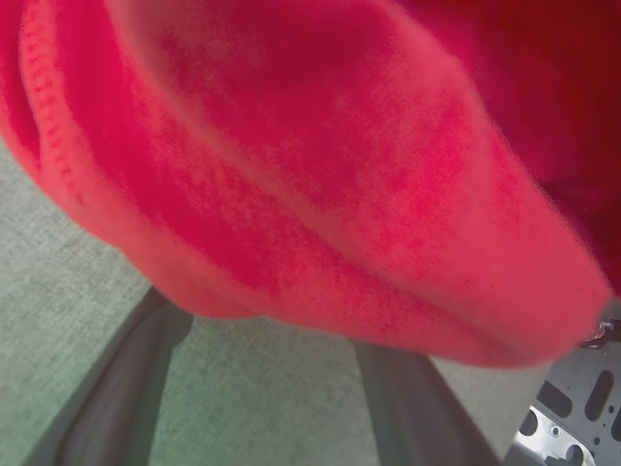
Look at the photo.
### I'd like the distance from the camera to pixel (x=309, y=444).
A) 0.100 m
B) 0.067 m
A)

### Calculate the distance from pixel (x=188, y=410) to pixel (x=43, y=404).
A) 0.158 m
B) 0.038 m
C) 0.322 m
D) 0.078 m
B)

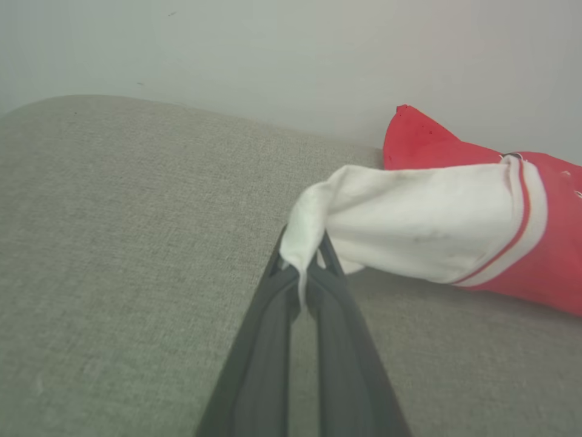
### I'd like the distance from the camera to the pale wall at (x=230, y=49).
A) 0.196 m
B) 0.410 m
B)

### Calculate the distance from pixel (x=471, y=98) to the pale wall at (x=230, y=49).
A) 0.734 m
B) 0.344 m
B)

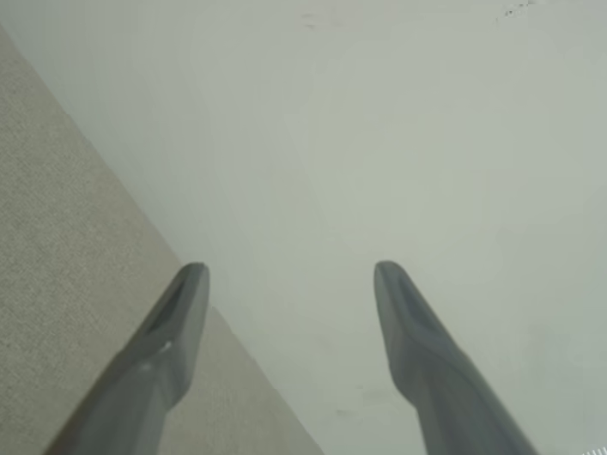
### I'd like the distance from the camera to pixel (x=273, y=89).
A) 1.082 m
B) 0.561 m
B)

### Calculate the distance from pixel (x=594, y=380) to pixel (x=295, y=2).
A) 3.134 m
B) 0.982 m
C) 5.600 m
D) 1.754 m
B)

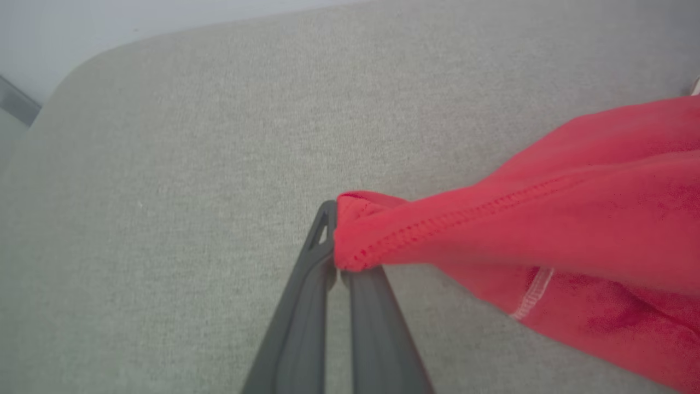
### I'd like the distance from the camera to pixel (x=448, y=72).
A) 0.127 m
B) 0.240 m
B)

### Calculate the distance from the cushion at (x=163, y=219) to pixel (x=444, y=98).
A) 0.374 m
B) 0.153 m
C) 0.098 m
D) 0.239 m
D)

